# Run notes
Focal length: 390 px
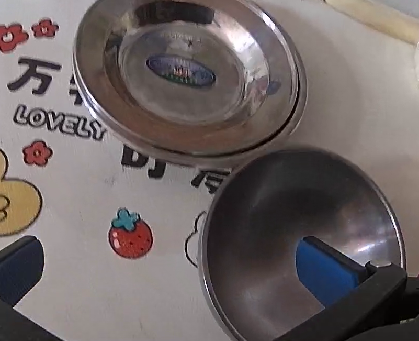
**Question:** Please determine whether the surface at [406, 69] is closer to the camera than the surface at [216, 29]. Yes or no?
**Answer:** No

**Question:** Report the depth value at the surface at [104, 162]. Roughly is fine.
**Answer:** 25 cm

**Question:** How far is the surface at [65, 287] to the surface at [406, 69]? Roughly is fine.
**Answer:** 37 cm

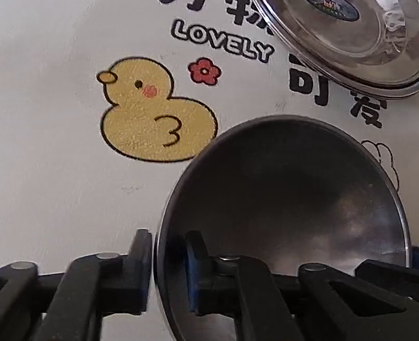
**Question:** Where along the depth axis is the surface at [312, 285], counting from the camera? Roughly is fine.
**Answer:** 9 cm

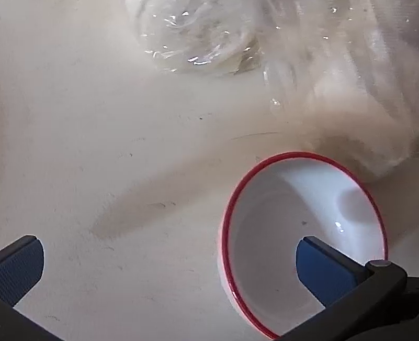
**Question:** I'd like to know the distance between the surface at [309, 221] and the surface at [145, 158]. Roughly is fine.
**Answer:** 9 cm

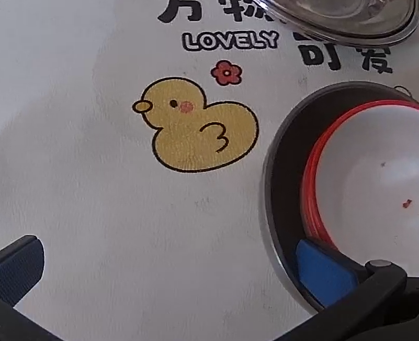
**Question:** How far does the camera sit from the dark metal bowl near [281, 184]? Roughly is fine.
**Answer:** 17 cm

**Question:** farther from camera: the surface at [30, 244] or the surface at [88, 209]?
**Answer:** The surface at [88, 209]

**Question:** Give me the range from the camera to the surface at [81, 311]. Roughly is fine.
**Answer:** 18 cm

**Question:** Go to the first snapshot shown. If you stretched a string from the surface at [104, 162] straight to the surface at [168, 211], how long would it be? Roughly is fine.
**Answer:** 5 cm

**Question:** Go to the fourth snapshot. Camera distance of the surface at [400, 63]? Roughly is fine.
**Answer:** 27 cm

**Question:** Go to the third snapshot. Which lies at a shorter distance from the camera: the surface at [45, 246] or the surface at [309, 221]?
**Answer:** The surface at [45, 246]

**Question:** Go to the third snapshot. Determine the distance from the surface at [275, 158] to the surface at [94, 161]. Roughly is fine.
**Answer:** 9 cm

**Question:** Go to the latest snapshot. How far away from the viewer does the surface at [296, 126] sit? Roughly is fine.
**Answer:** 18 cm

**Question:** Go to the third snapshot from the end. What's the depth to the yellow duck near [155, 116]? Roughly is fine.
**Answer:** 21 cm

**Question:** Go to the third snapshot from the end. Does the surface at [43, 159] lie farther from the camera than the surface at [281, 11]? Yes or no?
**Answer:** No

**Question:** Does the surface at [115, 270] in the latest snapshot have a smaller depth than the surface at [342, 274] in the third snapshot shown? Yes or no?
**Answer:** No

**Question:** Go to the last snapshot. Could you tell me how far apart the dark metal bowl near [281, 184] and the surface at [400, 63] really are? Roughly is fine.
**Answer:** 18 cm

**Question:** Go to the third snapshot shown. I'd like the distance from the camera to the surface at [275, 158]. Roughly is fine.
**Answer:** 18 cm

